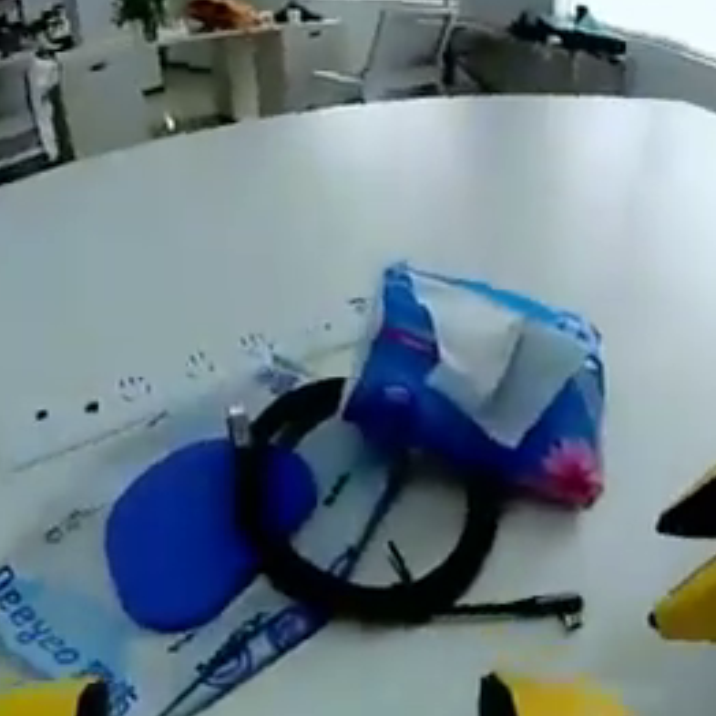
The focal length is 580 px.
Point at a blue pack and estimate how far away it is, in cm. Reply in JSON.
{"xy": [476, 375], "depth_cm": 26.1}
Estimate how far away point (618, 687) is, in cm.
20.4
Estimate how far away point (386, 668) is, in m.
0.22
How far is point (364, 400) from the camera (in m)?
0.28
